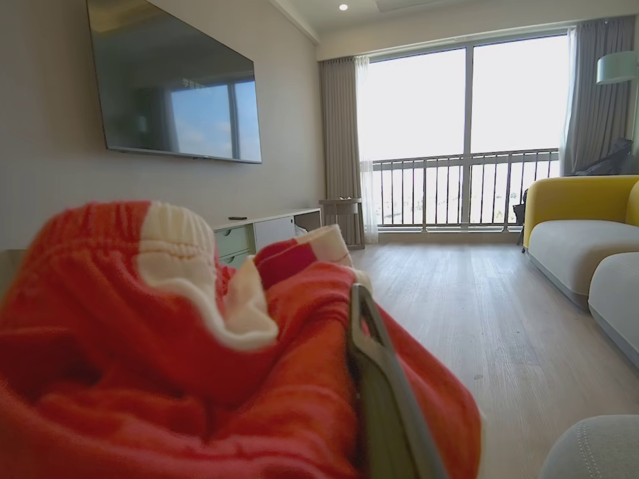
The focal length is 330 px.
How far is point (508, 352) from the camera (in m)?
1.302
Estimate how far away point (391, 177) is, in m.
3.852
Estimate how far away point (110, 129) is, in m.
1.469
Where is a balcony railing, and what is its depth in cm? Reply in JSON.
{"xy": [455, 193], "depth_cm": 364.5}
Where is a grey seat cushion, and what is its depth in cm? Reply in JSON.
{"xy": [617, 450], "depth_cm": 38.2}
